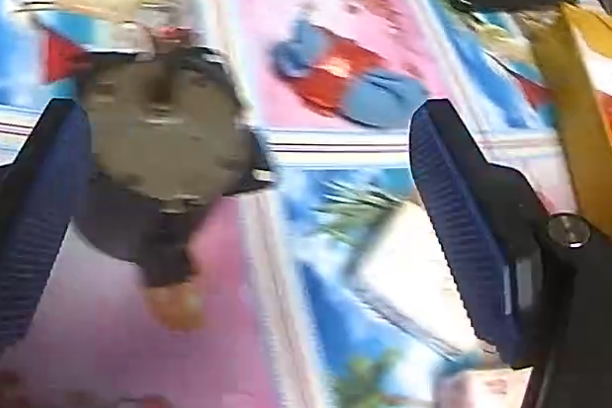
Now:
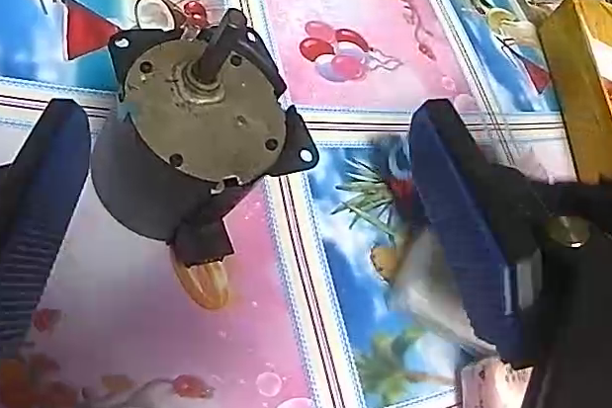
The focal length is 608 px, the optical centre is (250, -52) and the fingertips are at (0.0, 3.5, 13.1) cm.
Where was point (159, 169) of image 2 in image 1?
[117, 189]
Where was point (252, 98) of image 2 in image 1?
[210, 118]
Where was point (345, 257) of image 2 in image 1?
[321, 279]
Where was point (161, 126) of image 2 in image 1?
[119, 147]
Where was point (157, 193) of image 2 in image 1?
[119, 212]
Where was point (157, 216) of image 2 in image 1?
[120, 236]
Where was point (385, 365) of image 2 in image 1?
[361, 388]
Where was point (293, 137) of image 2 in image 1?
[252, 158]
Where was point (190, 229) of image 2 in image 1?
[155, 250]
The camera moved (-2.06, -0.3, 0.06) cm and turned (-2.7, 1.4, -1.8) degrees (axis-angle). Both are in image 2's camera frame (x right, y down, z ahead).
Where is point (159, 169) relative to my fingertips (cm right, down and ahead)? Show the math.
Match in image 1: (117, 189)
Lens distortion: too large to triangulate
Estimated depth ≈ 17.7 cm
Right of the camera ≈ -2.8 cm
Down from the camera ≈ 6.8 cm
Offset = (right, down, depth) − fingertips = (-2.8, 6.8, 17.7) − (0.0, 3.5, 13.1) = (-2.8, 3.3, 4.6) cm
If I closed now, would that point be between the fingertips? no
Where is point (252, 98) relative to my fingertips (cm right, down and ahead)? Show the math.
Match in image 1: (210, 118)
Lens distortion: small
Without the rotation = (210, 118) rotated by (2.7, -1.4, 1.8) degrees = (191, 86)
Shift in x = 191 − 252 = -61 px
Pixels from centre = 191 − 250 = -59 px
Depth = (focal length × move right − pixels from centre × move ahead) ÷ shift = (608 × (-2.06) − (-59) × 0.06) ÷ (-61) = (-1252.48 − (-3.54)) ÷ (-61) = -1248.94 ÷ (-61) = 20.5 cm
Right of the camera = (x − centre x) × depth ÷ focal length = (252 − 250) × 20.5 ÷ 608 = 0.1 cm
Down from the camera = (y − centre y) × depth ÷ focal length = (98 − (-52)) × 20.5 ÷ 608 = 5.1 cm
Offset = (right, down, depth) − fingertips = (0.1, 5.1, 20.5) − (0.0, 3.5, 13.1) = (0.1, 1.6, 7.4) cm
If I closed now, would that point be between the fingertips? no
